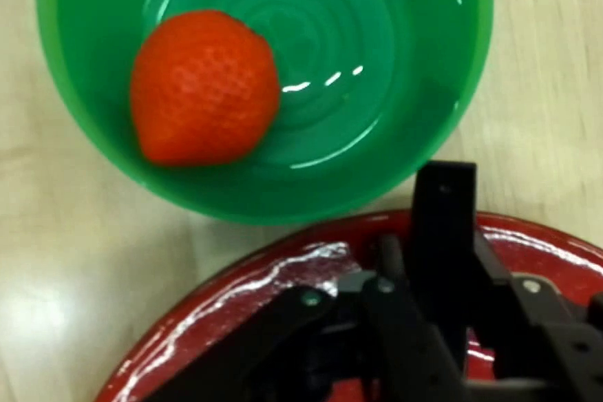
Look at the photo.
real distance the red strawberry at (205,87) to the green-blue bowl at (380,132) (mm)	67
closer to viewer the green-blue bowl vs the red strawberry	red strawberry
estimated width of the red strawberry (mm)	43
